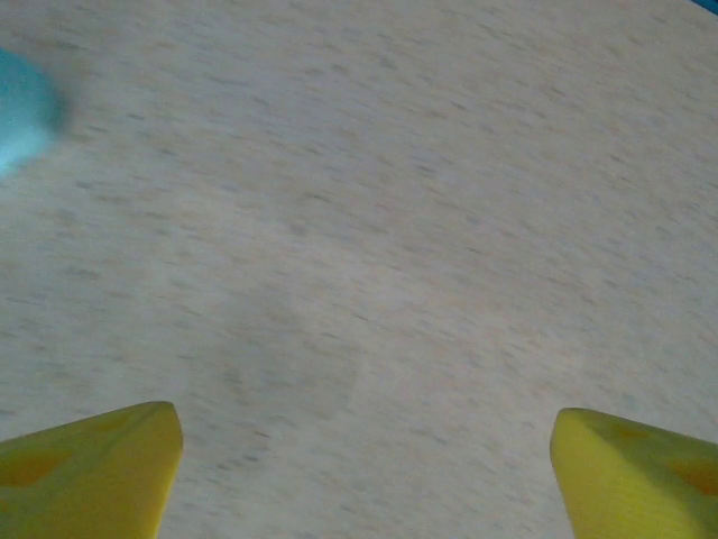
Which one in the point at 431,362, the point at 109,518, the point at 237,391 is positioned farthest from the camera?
the point at 431,362

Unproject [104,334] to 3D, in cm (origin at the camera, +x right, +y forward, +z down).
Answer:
(-11.4, 19.5, 2.9)

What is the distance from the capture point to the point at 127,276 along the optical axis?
19.9 centimetres

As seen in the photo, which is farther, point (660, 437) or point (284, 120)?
point (284, 120)

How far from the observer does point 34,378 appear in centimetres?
18.7

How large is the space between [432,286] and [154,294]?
13.7 centimetres

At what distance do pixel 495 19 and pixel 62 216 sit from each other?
0.839 ft

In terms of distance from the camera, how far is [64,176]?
7.77 inches

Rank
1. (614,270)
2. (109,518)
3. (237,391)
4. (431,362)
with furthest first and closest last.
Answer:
(614,270), (431,362), (237,391), (109,518)

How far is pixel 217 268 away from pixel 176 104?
0.271 ft

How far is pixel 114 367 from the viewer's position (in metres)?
0.194

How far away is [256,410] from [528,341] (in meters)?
0.149

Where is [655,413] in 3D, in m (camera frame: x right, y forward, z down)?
(0.174, 0.254, 0.085)

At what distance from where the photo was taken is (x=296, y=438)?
208 millimetres

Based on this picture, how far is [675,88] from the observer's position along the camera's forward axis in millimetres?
282

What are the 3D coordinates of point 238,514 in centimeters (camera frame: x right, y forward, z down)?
(-5.5, 19.9, 11.3)

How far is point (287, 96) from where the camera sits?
224mm

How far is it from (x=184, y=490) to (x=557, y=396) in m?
0.196

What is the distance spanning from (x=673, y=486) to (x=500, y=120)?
8.85 inches

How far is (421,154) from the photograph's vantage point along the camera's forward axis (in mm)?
237

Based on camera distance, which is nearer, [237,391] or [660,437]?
[660,437]

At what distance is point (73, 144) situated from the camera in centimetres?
20.0
